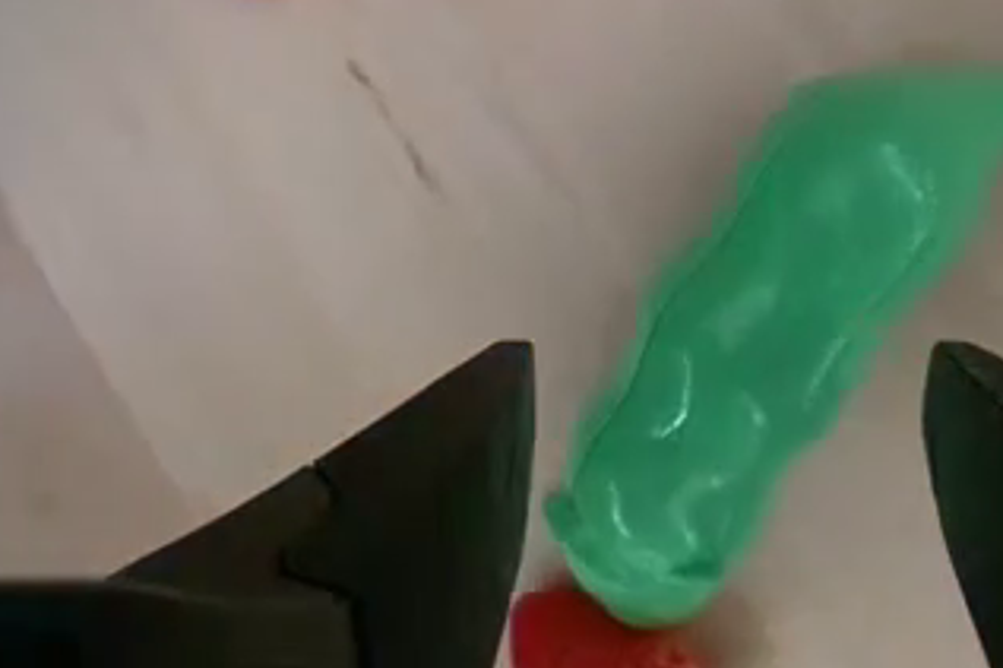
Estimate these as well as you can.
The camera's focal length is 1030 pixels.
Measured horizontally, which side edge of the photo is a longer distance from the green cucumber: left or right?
left
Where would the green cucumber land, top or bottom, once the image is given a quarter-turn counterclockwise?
top
